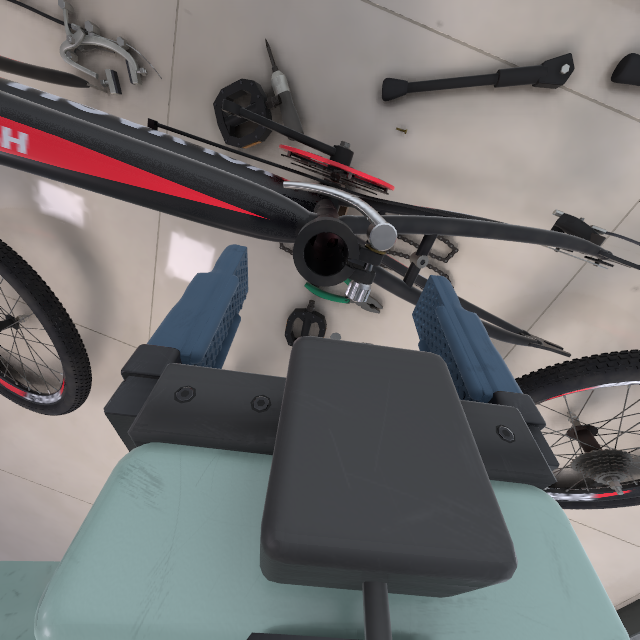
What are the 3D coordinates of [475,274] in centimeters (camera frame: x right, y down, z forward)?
(30.6, -8.9, 56.4)

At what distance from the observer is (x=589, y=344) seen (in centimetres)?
58.8

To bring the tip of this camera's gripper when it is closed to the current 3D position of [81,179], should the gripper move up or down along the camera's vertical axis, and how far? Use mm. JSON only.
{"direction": "up", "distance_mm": 78}

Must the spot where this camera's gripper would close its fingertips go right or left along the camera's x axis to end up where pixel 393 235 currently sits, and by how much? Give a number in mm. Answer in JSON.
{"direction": "right", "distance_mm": 36}

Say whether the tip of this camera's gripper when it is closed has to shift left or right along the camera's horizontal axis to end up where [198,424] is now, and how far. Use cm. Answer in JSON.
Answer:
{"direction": "left", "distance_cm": 3.5}

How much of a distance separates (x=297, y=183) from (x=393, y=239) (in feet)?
0.216

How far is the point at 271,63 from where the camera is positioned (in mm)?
464

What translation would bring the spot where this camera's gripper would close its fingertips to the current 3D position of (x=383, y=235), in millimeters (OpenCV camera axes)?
(30, -31, 18)

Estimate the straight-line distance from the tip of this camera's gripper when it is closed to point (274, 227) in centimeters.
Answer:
10.0

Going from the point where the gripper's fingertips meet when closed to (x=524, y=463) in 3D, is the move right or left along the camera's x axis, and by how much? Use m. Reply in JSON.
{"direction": "right", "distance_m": 0.039}

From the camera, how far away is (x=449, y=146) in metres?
0.486

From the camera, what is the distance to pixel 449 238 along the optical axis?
54.4 centimetres

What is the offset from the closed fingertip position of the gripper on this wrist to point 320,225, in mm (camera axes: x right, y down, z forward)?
(-8, -36, 15)

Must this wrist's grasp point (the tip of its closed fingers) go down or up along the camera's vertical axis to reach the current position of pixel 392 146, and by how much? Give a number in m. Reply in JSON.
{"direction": "up", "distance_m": 0.281}

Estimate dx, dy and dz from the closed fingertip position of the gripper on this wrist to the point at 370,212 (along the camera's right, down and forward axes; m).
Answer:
(0.021, -0.043, 0.014)

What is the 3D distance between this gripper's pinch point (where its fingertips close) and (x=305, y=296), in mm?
477

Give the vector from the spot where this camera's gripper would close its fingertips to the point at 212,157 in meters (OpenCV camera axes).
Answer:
(-0.138, -0.175, 0.188)

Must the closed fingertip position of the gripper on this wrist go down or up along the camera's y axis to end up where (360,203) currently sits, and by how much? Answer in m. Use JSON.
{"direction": "up", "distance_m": 0.048}
